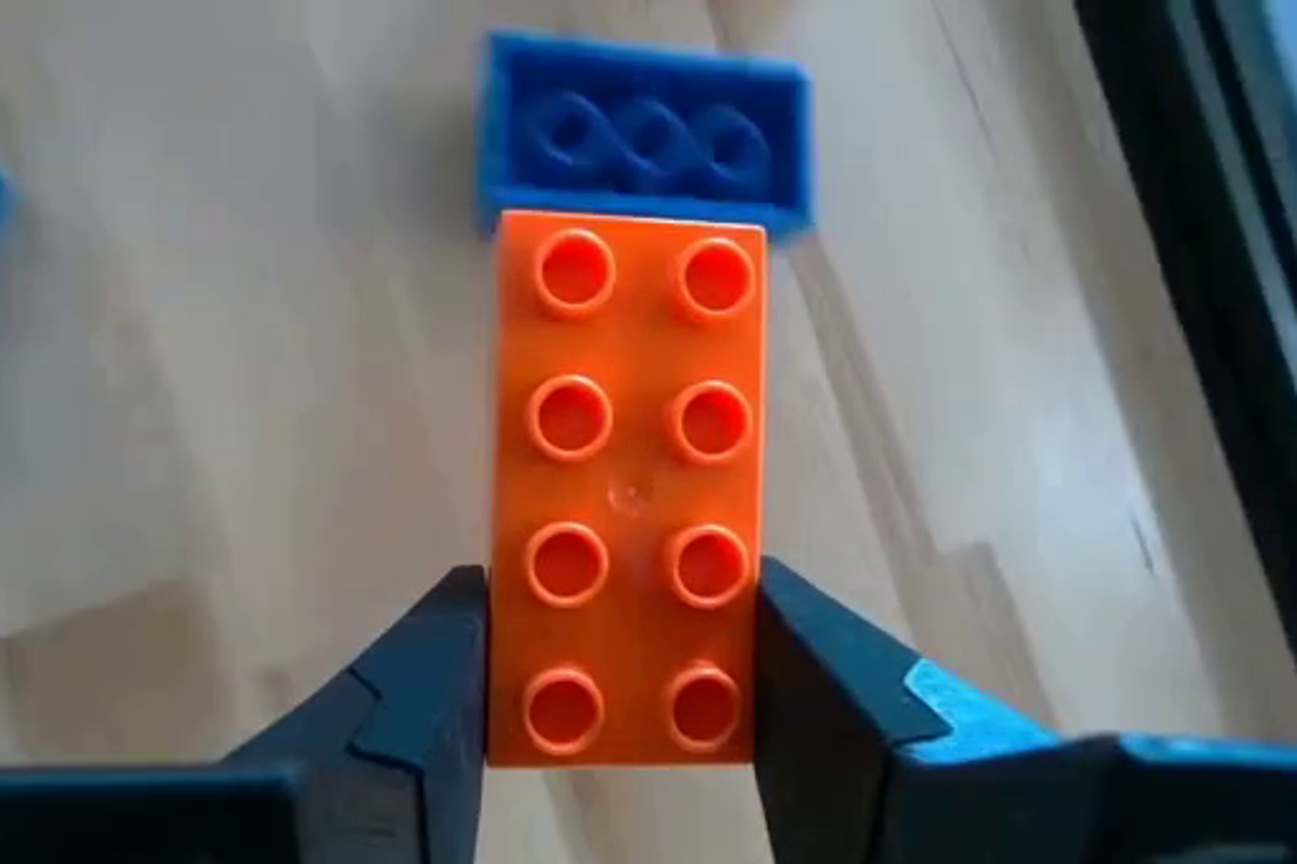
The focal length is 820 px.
Compute the real length of the orange block at (632, 292).
around 6.1 cm
what depth is the orange block at (632, 292) at
around 9.2 cm
Does the orange block at (632, 292) fit in 5 cm of space side to side? Reply YES or NO.
YES
